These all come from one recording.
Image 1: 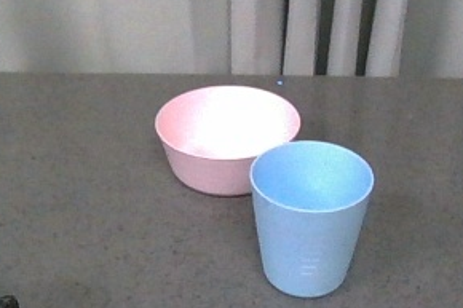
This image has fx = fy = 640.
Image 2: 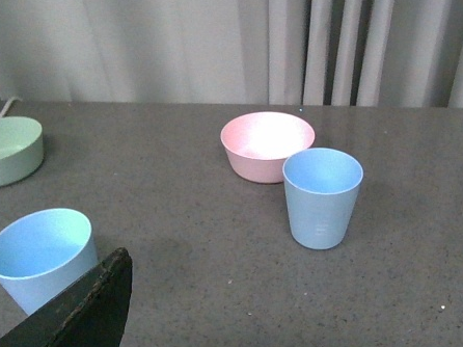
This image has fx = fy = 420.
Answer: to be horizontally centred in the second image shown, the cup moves left.
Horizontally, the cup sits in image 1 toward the right.
